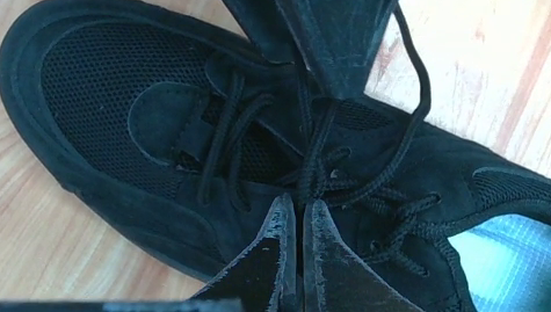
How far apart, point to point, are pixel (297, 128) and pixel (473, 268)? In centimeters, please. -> Approximately 8.8 centimeters.
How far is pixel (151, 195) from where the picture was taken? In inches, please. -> Estimated at 7.0 inches.
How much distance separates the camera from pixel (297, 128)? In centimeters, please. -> Roughly 16.1 centimeters.
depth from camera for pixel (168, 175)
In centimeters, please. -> Its depth is about 17.5 centimeters.
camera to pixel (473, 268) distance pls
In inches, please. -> Approximately 7.3 inches.
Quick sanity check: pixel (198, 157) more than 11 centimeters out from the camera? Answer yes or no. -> yes
